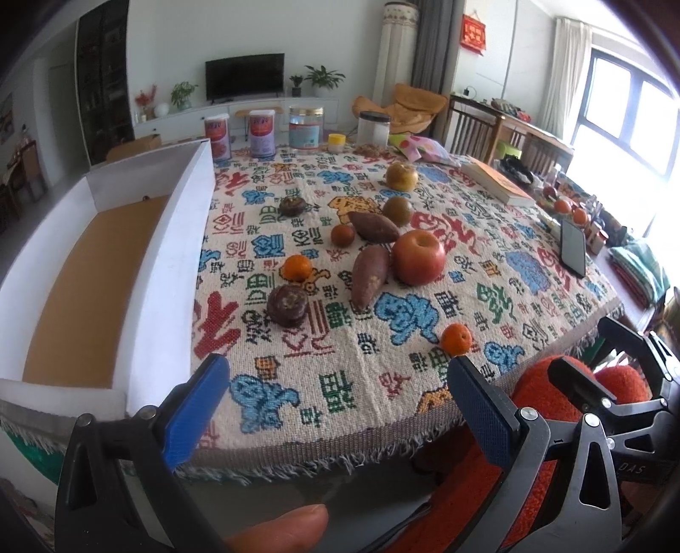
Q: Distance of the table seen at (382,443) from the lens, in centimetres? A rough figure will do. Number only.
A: 20
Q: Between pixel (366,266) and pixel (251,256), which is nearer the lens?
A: pixel (366,266)
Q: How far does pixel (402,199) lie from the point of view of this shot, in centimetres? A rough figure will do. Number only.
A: 38
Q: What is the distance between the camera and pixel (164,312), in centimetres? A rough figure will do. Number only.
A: 18
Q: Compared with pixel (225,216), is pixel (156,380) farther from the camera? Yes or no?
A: No
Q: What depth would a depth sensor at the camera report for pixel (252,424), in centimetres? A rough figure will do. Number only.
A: 19
